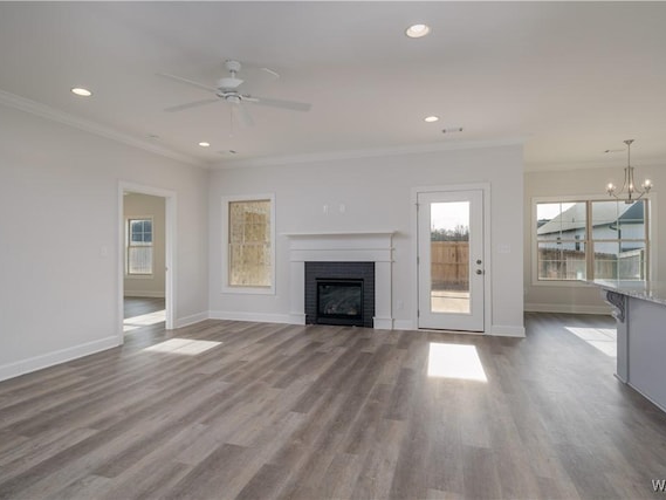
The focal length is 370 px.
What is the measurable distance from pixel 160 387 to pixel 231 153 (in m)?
3.83

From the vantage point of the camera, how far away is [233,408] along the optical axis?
2.88 m

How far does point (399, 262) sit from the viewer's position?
568 centimetres

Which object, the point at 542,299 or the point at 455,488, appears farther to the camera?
the point at 542,299

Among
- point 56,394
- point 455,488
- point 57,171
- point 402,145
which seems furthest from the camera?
point 402,145

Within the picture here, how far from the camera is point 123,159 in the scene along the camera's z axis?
16.2ft

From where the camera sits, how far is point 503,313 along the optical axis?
207 inches

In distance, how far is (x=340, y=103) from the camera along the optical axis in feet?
12.7

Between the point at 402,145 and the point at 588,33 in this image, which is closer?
the point at 588,33

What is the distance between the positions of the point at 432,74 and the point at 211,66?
6.29 feet

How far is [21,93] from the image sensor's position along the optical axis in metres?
3.56

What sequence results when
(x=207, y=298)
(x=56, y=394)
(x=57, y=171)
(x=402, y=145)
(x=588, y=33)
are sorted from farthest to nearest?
1. (x=207, y=298)
2. (x=402, y=145)
3. (x=57, y=171)
4. (x=56, y=394)
5. (x=588, y=33)

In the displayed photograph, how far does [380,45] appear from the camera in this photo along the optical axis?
2760 millimetres

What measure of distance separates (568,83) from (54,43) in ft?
14.2

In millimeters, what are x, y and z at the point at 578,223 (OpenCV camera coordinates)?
(4737, -518, 7065)

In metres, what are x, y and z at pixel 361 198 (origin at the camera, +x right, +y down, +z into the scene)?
(0.45, -0.82, 5.86)

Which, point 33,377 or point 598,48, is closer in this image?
point 598,48

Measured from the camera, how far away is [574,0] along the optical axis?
228 centimetres

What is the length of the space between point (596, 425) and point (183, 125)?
16.6 feet

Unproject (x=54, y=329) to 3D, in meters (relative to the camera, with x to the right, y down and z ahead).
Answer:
(-3.07, 0.88, 4.03)

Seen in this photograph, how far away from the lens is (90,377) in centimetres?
360

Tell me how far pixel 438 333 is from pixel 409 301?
0.62 meters

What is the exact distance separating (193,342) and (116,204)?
2.08 metres
